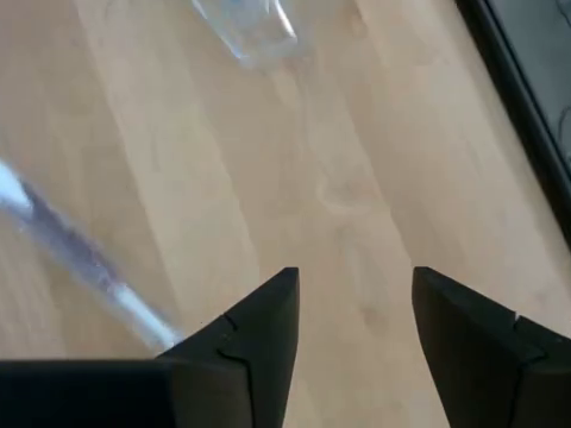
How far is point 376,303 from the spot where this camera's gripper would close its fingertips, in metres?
0.136

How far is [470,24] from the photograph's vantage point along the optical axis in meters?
0.335

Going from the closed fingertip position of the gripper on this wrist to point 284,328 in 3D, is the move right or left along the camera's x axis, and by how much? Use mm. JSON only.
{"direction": "left", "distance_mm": 20}

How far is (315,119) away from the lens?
254mm

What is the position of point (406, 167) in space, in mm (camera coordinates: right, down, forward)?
(88, -34, 272)

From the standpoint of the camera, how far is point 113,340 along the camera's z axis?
18.2cm

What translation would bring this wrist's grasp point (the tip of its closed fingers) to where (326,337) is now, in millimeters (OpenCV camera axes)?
(4, 51, 109)

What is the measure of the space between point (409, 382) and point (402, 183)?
0.427 ft

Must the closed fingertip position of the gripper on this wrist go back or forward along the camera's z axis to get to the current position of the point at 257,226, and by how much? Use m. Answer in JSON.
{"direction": "forward", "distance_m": 0.113}

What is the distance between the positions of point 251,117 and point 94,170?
92 millimetres

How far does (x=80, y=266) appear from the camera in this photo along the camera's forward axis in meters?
0.185

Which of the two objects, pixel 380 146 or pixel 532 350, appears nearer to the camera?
pixel 532 350

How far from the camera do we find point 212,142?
224 mm

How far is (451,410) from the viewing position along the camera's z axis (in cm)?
8.0

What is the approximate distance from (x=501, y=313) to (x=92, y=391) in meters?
0.070

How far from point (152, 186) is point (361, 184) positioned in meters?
0.128

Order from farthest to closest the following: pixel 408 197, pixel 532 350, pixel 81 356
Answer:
1. pixel 408 197
2. pixel 81 356
3. pixel 532 350

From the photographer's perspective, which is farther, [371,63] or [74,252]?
[371,63]

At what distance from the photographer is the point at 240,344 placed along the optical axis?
0.208 feet

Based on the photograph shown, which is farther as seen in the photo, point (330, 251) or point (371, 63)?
point (371, 63)

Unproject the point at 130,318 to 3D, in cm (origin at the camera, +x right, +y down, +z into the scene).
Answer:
(-7.2, 4.9, 18.6)

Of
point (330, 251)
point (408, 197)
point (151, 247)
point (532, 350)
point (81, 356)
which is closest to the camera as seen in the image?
point (532, 350)

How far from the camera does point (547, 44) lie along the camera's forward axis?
1.947 metres

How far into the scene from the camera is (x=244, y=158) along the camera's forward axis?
0.229 m

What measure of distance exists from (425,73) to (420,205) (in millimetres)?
116

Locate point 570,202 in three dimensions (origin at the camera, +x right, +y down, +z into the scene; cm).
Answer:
(23.9, -1.0, 30.1)

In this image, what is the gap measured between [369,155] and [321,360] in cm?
13.8
